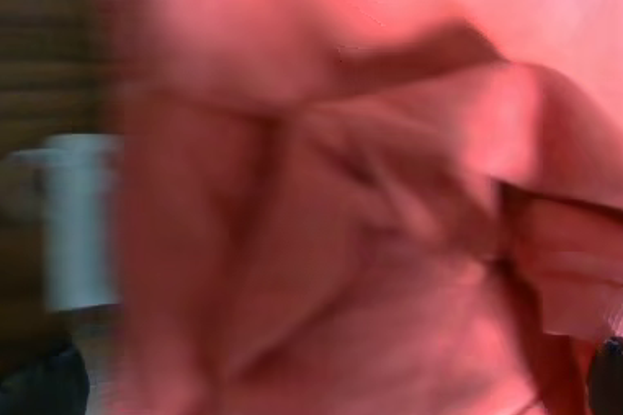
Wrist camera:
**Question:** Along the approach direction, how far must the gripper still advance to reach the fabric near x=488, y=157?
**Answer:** 36 mm

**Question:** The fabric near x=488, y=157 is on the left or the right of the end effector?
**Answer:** right

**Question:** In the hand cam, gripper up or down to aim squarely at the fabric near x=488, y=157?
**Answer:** up

